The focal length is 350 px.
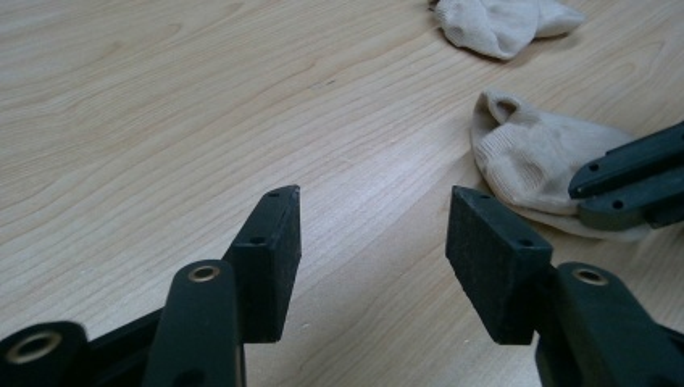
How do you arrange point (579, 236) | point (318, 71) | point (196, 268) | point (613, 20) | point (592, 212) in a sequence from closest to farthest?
point (196, 268) → point (592, 212) → point (579, 236) → point (318, 71) → point (613, 20)

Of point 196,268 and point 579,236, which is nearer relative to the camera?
point 196,268

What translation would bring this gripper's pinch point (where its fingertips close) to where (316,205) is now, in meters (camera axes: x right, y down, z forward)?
(-0.022, -0.002, 0.055)

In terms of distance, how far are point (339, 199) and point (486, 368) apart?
9.3 centimetres

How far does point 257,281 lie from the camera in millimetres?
75

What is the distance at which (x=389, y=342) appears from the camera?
135mm

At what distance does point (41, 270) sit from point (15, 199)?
0.045m

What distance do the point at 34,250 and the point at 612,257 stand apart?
0.255 metres

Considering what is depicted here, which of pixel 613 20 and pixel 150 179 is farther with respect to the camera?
pixel 613 20

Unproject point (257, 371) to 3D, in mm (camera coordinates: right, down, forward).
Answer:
(-31, 65, 127)

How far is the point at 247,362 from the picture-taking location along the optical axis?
0.129m

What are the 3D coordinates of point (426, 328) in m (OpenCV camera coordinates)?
(0.034, 0.053, 0.139)

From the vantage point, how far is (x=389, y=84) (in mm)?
222

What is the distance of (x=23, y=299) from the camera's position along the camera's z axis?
0.455 ft

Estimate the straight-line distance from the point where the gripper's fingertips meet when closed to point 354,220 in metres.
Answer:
0.052

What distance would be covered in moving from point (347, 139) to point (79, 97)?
0.523 ft

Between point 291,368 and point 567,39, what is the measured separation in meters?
0.293

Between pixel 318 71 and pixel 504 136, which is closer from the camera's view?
pixel 504 136

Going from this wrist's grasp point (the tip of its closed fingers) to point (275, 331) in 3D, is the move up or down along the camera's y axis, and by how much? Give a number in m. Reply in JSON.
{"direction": "down", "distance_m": 0.024}

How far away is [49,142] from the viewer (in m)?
0.184

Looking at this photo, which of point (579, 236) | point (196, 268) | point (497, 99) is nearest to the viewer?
point (196, 268)

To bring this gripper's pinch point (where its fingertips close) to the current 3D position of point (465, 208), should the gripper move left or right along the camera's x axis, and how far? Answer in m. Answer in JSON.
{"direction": "right", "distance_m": 0.023}

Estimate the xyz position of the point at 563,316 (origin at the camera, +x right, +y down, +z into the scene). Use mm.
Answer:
(39, 22, 62)

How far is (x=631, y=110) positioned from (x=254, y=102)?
23.5cm

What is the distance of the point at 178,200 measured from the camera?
16.7cm

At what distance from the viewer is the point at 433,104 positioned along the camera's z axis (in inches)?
8.40

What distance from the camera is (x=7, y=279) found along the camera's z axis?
0.143 m
